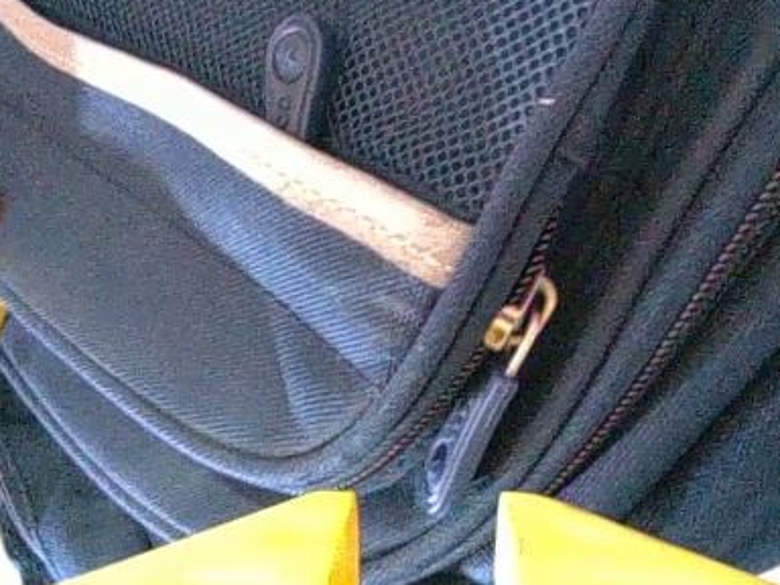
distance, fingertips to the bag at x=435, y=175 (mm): 47
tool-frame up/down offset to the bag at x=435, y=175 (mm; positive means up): 31
